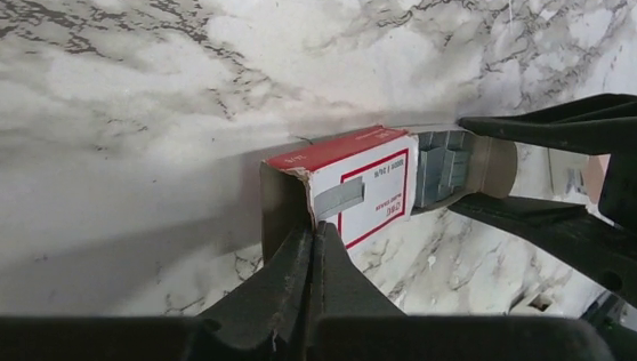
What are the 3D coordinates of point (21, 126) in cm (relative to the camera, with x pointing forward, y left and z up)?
(11.1, 6.5, 1.2)

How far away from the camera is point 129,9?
0.392ft

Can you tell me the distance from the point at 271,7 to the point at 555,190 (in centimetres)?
28.2

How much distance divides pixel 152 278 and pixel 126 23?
70mm

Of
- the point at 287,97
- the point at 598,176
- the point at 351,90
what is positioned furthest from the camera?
the point at 598,176

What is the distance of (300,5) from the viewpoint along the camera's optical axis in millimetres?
154

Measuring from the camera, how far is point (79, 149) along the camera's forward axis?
0.121 m

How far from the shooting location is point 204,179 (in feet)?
0.482

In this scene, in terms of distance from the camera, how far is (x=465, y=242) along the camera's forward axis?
0.275 meters

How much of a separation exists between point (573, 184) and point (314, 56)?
277 mm

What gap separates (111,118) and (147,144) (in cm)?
1.2

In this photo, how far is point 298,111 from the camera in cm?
16.5

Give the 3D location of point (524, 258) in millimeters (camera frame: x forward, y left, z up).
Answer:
(346, -147, -56)

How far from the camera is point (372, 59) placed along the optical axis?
18.3cm

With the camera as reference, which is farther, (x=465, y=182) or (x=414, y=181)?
(x=465, y=182)

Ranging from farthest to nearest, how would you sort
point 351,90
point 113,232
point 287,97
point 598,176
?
1. point 598,176
2. point 351,90
3. point 287,97
4. point 113,232

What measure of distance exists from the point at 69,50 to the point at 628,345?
0.594 m

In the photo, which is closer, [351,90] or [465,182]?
[351,90]

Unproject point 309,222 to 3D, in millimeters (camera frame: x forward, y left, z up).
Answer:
(156, 2, -13)

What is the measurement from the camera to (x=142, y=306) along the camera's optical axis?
14.3 cm

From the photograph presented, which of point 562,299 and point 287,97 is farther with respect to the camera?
point 562,299

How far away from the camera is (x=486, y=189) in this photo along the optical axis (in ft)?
0.785

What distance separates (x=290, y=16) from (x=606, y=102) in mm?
164
